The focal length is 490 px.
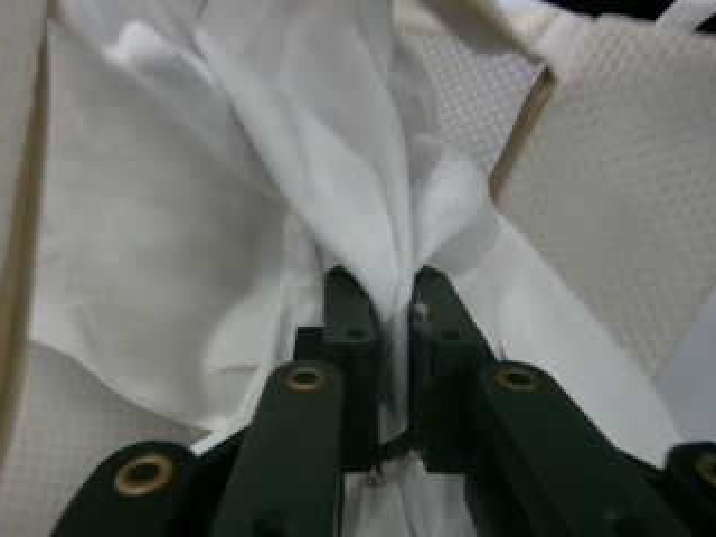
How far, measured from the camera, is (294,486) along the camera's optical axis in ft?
0.168

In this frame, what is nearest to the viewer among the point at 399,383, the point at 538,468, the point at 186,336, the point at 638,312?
the point at 538,468

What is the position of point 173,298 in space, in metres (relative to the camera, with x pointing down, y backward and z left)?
(0.007, -0.119, 0.046)

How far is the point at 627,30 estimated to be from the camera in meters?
0.146

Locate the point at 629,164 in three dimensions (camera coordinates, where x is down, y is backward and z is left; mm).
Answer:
(-31, -146, -80)

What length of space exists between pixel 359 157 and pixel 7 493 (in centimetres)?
13.4

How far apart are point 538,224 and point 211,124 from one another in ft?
0.364

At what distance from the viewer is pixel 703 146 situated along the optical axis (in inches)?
5.45

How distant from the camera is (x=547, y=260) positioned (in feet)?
0.525

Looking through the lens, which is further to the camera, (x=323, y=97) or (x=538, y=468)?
(x=323, y=97)

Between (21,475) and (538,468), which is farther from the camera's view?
(21,475)

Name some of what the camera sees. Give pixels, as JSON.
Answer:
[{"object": "cream mesh fabric bag", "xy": [641, 191]}, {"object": "thin white woven cloth", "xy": [238, 211]}]

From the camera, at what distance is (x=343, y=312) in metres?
0.082

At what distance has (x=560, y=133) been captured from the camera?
15.2 cm

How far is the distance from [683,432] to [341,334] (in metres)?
0.149

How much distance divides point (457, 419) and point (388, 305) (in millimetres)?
24

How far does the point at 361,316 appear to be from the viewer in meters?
0.081

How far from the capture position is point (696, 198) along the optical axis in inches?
5.51
